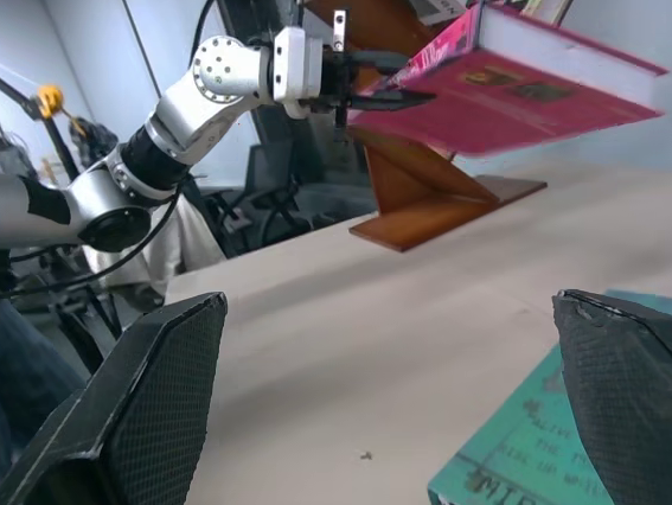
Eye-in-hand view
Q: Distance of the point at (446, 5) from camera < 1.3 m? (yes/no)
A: Yes.
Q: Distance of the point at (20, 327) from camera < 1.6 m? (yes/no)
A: Yes.
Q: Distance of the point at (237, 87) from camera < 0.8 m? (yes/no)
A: Yes.
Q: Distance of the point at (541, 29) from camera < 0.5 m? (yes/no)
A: Yes.
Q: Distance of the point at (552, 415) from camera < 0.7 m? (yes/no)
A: Yes.
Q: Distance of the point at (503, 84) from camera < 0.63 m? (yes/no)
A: Yes.
